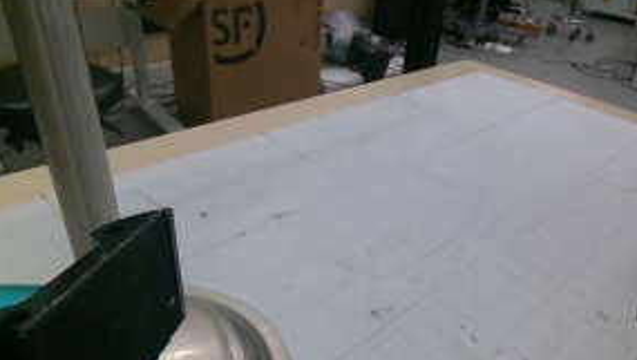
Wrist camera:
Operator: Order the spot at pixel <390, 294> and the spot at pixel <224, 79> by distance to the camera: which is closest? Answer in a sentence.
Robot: The spot at pixel <390, 294> is closer to the camera.
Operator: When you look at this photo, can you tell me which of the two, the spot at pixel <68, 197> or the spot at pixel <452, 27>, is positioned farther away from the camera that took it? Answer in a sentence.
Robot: The spot at pixel <452, 27> is further.
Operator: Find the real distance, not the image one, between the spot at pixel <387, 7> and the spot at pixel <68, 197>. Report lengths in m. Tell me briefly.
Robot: Approximately 3.284 m.
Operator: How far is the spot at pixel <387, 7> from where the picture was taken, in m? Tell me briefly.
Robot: Roughly 3.208 m.
